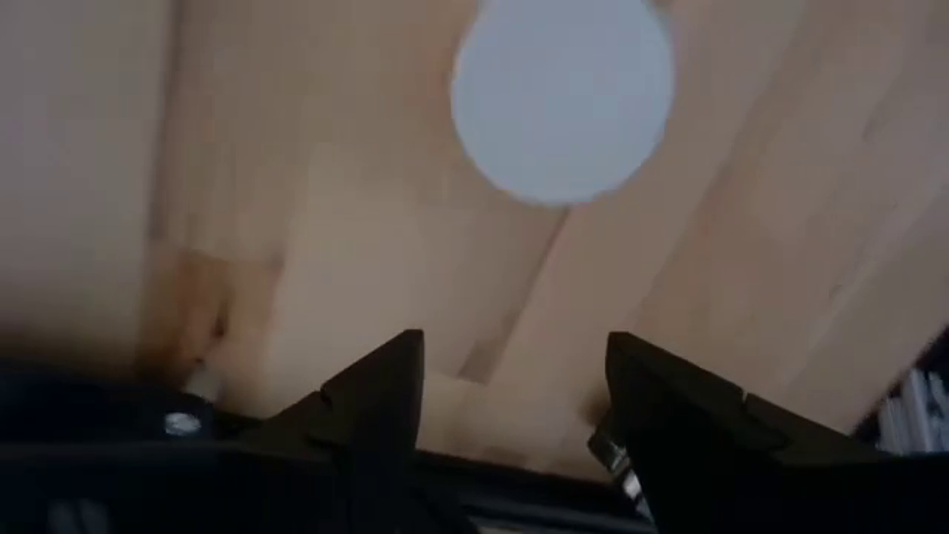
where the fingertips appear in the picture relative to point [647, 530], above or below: above
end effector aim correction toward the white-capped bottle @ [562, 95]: right: 0.7 cm, then up: 5.6 cm
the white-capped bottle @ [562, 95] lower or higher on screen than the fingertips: higher
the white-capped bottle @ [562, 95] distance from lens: 9.6 cm
